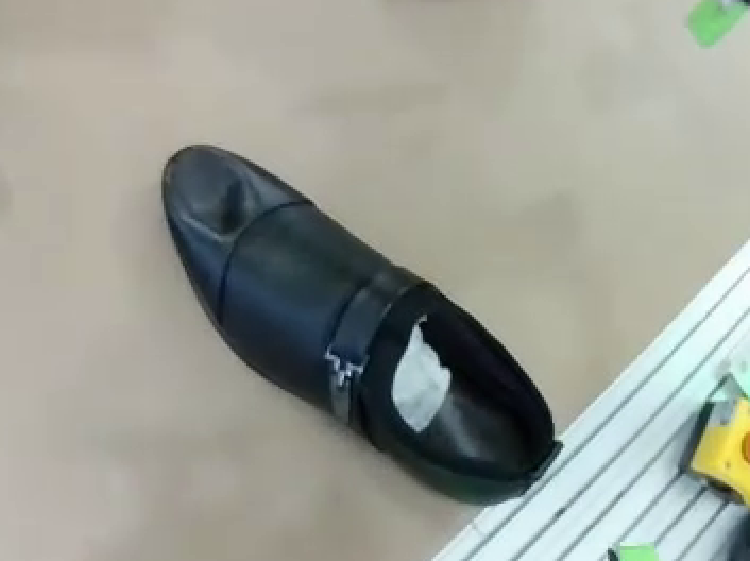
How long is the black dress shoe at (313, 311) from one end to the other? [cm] It's 25.8 cm long.
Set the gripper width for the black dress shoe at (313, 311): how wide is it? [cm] Looks like 8.9 cm.
